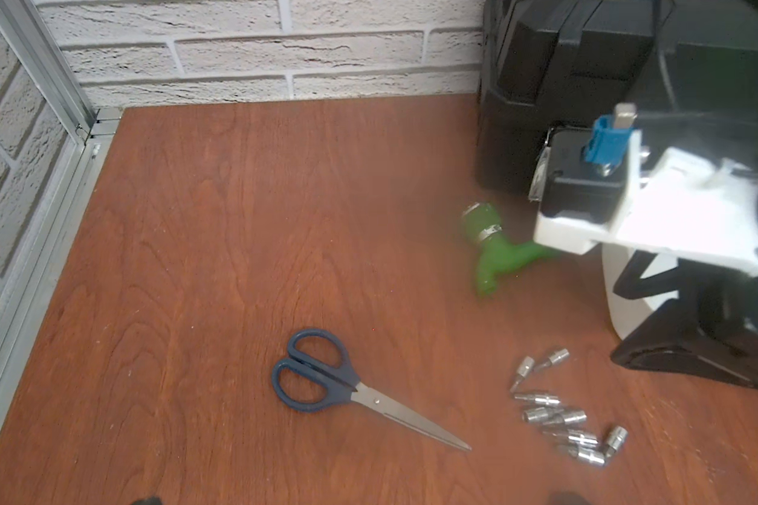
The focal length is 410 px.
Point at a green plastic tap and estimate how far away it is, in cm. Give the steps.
Location: (502, 256)
Opposite edges: (475, 202), (515, 270)
Apparent size = sqrt((515 - 475)**2 + (270 - 202)**2) = 79 px
Real size ~ 7.2 cm
Depth = focal length * real size / apparent size = 410 * 7.2 / 79 = 37.4 cm
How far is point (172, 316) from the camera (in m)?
0.37
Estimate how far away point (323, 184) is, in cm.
46.1
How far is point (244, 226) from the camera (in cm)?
43.1
